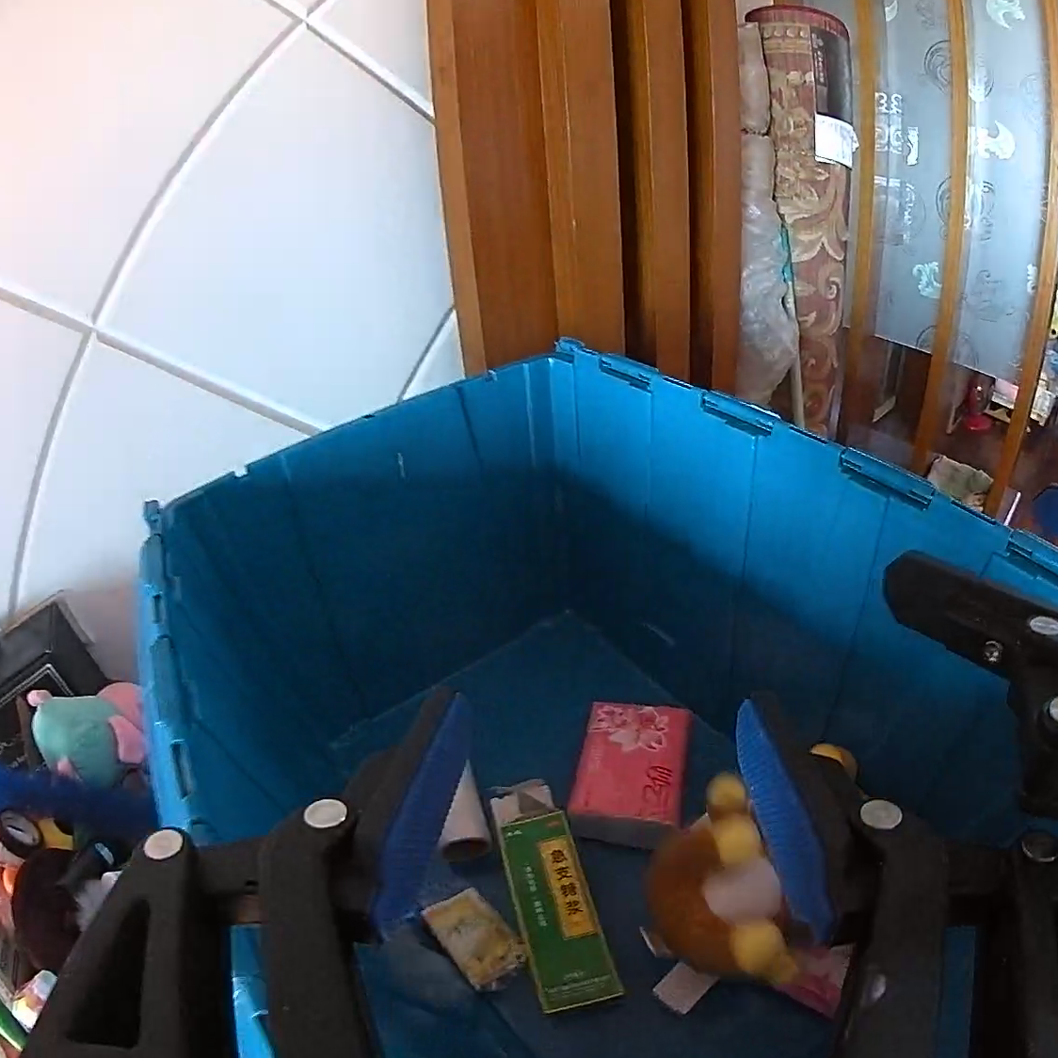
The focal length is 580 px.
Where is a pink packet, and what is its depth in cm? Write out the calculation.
Pixel: (633, 775)
Opposite edges: (578, 763), (685, 782)
Apparent span = sqrt((685 - 578)**2 + (782 - 763)**2) = 109 px
Real span ~ 8.6 cm
Depth = focal length * real span / apparent span = 580 * 8.6 / 109 = 45.8 cm
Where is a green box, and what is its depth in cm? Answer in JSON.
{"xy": [560, 903], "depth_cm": 35.0}
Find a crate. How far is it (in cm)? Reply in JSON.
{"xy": [372, 518], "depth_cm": 46.6}
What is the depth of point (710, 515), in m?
0.434
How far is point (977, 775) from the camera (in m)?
0.306
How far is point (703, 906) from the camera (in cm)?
29.0
